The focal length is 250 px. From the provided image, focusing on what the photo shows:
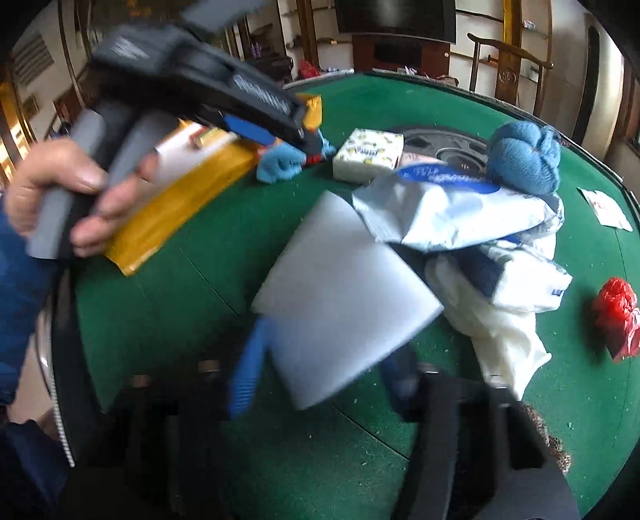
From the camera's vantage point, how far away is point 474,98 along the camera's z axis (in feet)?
1.340

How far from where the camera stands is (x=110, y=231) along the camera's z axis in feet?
0.396

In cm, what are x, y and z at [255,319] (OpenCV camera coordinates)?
(-2.8, 2.6, 10.8)

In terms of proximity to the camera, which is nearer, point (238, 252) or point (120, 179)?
point (120, 179)

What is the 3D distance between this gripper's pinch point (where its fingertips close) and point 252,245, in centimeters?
8.8

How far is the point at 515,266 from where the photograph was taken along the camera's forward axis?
80 mm

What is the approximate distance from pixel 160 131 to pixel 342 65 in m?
2.960

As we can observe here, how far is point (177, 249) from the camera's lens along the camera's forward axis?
0.191m

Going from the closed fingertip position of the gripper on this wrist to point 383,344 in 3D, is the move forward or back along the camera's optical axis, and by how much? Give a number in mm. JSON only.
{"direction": "back", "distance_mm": 41}

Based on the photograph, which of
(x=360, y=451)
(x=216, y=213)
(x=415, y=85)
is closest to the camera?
(x=360, y=451)

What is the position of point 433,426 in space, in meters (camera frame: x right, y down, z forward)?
(0.031, 0.043, 0.049)

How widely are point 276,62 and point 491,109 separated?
1.742 metres

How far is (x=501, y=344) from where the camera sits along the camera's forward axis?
0.092m

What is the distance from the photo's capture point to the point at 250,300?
153mm

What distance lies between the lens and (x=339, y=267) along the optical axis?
0.108 m

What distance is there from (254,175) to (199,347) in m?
0.182

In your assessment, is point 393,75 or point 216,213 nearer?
point 216,213

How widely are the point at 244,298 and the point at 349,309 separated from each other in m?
0.081

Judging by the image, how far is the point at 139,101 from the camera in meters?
0.079

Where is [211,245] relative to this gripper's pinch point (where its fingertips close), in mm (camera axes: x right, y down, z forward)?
(-87, -50, 59)

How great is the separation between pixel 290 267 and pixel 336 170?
134 mm

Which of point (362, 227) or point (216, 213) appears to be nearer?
point (362, 227)

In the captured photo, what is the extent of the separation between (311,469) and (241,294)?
0.376 feet

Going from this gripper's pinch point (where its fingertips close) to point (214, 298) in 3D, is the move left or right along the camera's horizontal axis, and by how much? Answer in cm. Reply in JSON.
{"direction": "left", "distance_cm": 7.1}

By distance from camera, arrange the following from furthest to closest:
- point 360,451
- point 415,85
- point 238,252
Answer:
1. point 415,85
2. point 238,252
3. point 360,451

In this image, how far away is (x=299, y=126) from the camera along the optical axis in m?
0.136

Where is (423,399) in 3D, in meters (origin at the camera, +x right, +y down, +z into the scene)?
(0.033, 0.043, 0.063)
